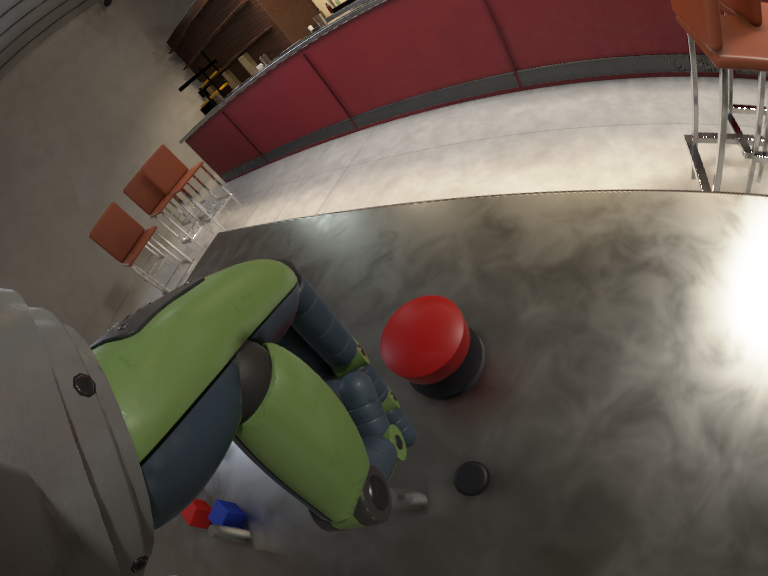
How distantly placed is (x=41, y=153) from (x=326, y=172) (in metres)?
5.48

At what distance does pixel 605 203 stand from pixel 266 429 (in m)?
0.45

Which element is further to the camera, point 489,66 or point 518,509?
point 489,66

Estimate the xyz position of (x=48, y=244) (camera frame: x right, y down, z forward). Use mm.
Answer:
(-5630, -730, 3853)

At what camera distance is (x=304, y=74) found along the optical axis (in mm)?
2706

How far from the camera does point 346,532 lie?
11.92 inches

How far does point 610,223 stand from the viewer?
347 mm

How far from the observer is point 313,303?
137mm

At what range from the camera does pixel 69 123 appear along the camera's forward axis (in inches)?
149.80

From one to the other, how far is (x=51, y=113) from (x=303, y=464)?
7.36 metres

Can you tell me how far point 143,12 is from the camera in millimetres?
4276

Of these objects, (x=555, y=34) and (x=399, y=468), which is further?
(x=555, y=34)

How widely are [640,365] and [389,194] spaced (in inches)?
80.13

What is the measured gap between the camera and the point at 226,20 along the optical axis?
12.938ft

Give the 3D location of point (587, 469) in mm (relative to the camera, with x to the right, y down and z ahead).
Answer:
(172, 153, 230)

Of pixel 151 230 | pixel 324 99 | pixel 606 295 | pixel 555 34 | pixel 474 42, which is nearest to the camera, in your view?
pixel 606 295

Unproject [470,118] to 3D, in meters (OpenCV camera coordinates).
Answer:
(0.620, -1.215, 2.234)

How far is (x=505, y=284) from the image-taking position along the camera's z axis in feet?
1.26

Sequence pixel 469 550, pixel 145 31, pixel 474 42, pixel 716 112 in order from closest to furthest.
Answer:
1. pixel 469 550
2. pixel 716 112
3. pixel 474 42
4. pixel 145 31

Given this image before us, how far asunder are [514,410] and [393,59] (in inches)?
108.47

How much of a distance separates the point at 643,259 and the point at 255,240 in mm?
814

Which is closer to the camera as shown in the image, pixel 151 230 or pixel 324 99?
pixel 151 230

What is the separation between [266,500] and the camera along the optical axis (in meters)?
0.37
